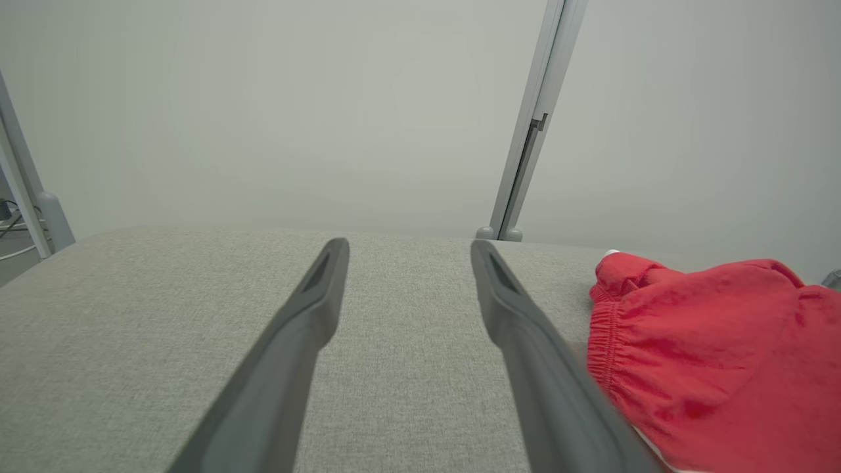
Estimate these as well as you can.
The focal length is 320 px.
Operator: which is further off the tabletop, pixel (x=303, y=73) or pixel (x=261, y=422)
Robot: Pixel (x=303, y=73)
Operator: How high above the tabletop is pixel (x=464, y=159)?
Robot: About 3.7 centimetres
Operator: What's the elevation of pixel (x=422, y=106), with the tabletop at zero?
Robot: About 13.1 centimetres
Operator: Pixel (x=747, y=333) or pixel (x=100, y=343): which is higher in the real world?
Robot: Pixel (x=747, y=333)
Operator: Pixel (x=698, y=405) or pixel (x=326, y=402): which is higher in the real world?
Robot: Pixel (x=698, y=405)
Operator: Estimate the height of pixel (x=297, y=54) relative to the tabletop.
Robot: About 20.0 centimetres
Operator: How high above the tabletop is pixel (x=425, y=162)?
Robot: About 2.3 centimetres
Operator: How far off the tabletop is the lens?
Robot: About 20.0 centimetres
